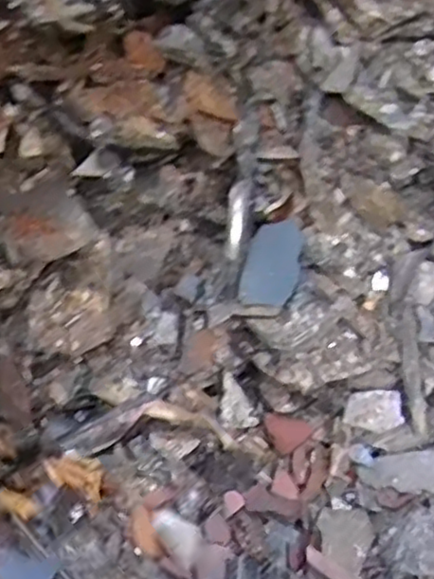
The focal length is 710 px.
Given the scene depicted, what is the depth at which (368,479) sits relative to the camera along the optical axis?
85.1 centimetres

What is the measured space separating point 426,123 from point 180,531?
0.528 m

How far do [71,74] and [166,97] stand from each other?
0.094 m

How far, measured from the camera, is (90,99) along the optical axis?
72.1cm

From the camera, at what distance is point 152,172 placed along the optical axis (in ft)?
2.669

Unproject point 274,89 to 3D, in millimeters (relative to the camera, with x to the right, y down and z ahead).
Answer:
(63, -212, 785)

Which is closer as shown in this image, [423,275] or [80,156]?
[80,156]

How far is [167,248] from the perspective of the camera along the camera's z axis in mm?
846

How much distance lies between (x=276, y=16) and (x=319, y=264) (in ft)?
0.869

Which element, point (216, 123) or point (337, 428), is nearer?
point (216, 123)

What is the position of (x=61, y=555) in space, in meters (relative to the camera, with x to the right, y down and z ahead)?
(-0.163, 0.279, 0.737)

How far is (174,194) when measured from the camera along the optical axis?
80.6 centimetres

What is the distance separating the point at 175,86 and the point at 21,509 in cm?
46.7

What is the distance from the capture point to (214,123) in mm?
777

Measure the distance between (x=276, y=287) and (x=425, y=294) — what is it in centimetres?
19.9

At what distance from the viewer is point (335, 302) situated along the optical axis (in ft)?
2.662

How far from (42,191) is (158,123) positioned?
14.2 centimetres

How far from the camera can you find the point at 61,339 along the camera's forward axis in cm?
79.6

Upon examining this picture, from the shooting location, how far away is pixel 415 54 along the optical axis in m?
0.778

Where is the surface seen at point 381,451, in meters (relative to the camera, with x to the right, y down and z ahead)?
(0.205, 0.201, 0.858)
